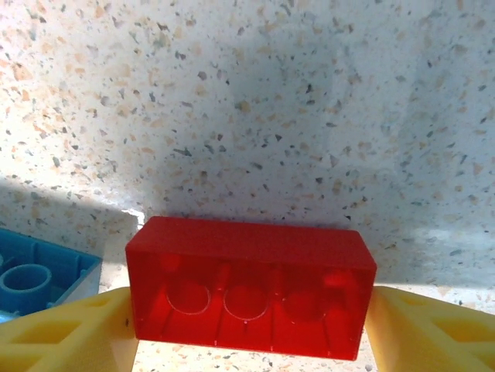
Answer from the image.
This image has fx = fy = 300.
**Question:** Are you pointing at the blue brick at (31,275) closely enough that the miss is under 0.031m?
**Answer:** no

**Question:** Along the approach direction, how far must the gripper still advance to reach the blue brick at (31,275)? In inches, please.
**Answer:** 0.4

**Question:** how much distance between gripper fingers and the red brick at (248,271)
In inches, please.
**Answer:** 0.7

